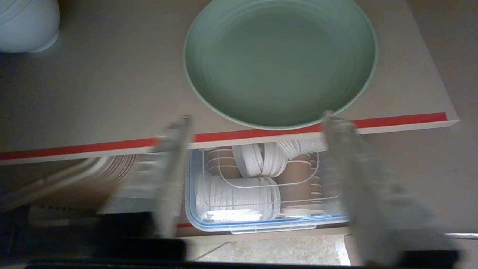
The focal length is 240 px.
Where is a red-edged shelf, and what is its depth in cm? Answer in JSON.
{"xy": [112, 143], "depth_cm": 26.2}
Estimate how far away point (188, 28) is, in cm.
31.5
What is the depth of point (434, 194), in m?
0.274
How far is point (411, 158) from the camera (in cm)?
30.8
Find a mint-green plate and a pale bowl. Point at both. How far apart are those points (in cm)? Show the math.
Mint-green plate: pixel (280, 61), depth ≈ 29.0 cm
Pale bowl: pixel (27, 22), depth ≈ 28.2 cm
Offset in the image plane ≈ 30.5 cm
Depth offset = 29.0 − 28.2 = 0.8 cm
Distance = √(offset in the image plane² + depth offset²) = √(30.5² + 0.8²) = 30.5 cm
